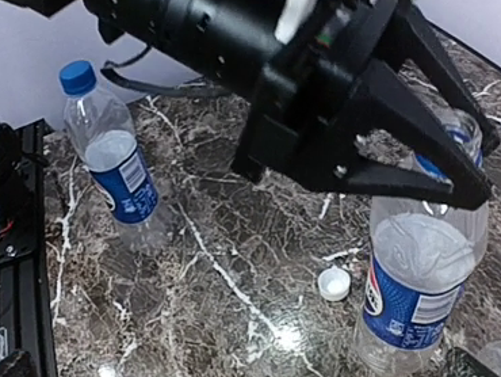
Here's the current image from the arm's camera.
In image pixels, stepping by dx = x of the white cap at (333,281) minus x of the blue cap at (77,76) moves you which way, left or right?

right

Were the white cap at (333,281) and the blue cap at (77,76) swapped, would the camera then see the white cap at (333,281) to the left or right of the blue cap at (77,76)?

left

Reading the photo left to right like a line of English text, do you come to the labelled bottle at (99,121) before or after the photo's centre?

before

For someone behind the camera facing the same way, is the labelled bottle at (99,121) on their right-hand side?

no

